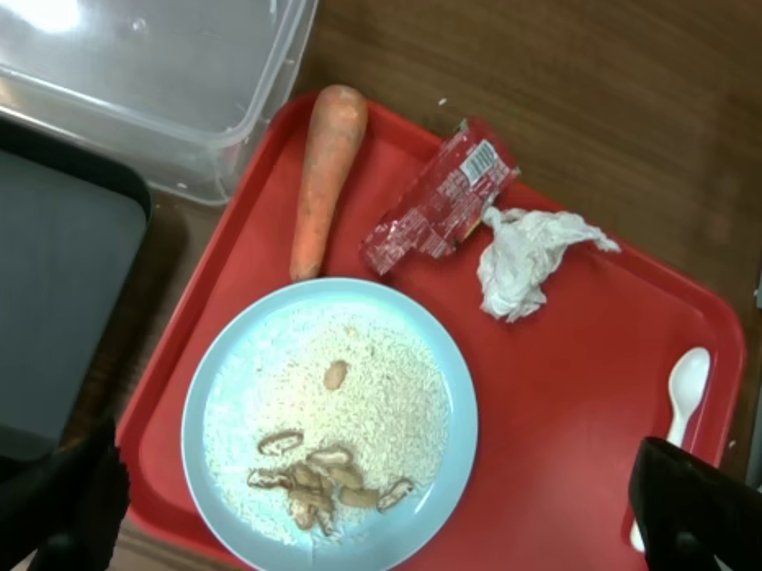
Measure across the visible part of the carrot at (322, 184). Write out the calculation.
Real span: about 12.4 cm
Edges: (299, 280), (347, 88)
Span in the image = sqrt((347 - 299)^2 + (280 - 88)^2) = 198 px
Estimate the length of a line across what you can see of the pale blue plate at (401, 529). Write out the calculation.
Real span: about 18.6 cm
Edges: (183, 424), (476, 424)
Span in the image = 476 - 183 = 293 px
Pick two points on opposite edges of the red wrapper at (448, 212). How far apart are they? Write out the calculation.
Real span: about 5.0 cm
Edges: (414, 184), (470, 230)
Span in the image = sqrt((470 - 414)^2 + (230 - 184)^2) = 72 px
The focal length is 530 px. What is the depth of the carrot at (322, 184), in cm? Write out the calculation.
Distance = focal length * real span / span in the image = 530 * 12.4 / 198 = 33.2 cm
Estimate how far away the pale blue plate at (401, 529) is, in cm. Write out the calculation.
Distance = focal length * real span / span in the image = 530 * 18.6 / 293 = 33.6 cm
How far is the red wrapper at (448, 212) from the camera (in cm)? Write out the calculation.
Distance = focal length * real span / span in the image = 530 * 5.0 / 72 = 36.8 cm
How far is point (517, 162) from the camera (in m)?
0.409
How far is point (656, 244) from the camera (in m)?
0.433
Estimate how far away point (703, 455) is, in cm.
40.9
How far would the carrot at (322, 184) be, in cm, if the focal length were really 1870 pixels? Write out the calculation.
Distance = focal length * real span / span in the image = 1870 * 12.4 / 198 = 117.1 cm
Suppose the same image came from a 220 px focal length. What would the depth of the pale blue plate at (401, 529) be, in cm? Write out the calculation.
Distance = focal length * real span / span in the image = 220 * 18.6 / 293 = 14.0 cm
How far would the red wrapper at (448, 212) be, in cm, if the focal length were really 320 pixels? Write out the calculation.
Distance = focal length * real span / span in the image = 320 * 5.0 / 72 = 22.2 cm
